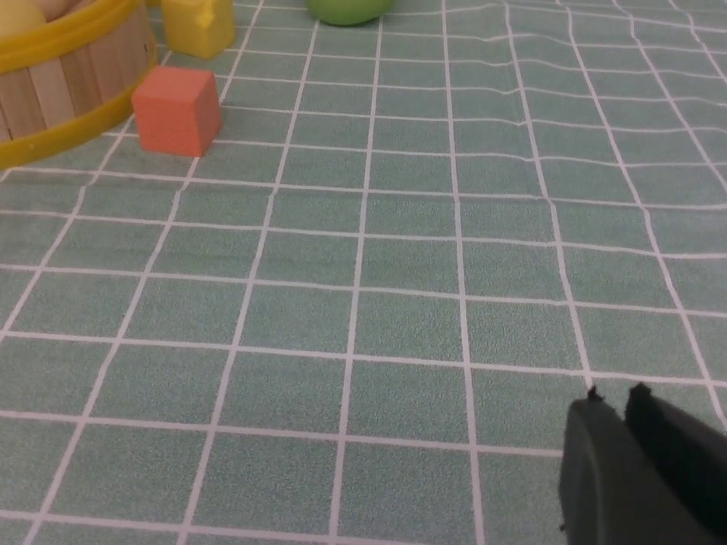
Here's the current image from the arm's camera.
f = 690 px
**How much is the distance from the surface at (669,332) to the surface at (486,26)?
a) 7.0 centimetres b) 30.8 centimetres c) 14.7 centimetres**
b)

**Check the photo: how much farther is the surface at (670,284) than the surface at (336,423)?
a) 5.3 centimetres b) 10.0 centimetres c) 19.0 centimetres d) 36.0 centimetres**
a)

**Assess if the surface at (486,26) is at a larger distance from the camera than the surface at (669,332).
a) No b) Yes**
b)

